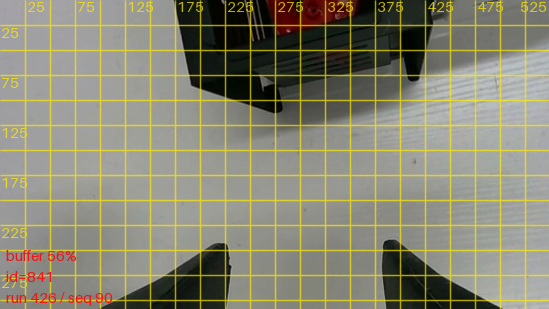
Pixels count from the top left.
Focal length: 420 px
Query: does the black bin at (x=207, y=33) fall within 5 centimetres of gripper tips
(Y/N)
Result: N
